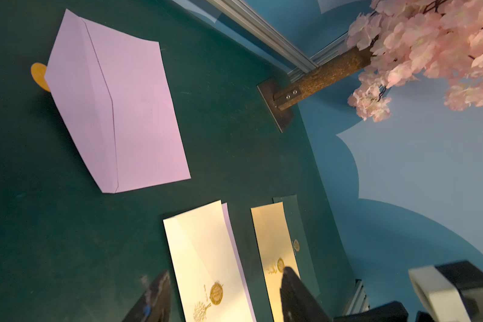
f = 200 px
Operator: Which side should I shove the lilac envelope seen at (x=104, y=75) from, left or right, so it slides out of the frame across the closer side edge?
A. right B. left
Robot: A. right
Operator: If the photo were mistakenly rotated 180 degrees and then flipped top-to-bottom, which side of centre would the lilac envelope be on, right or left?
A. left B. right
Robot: B. right
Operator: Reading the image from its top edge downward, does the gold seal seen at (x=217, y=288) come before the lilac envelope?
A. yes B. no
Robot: B. no
